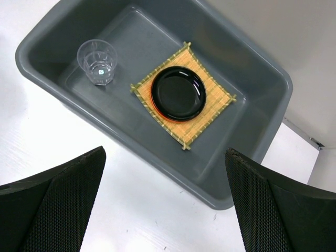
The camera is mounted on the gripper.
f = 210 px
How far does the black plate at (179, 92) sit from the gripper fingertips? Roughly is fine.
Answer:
roughly 42 cm
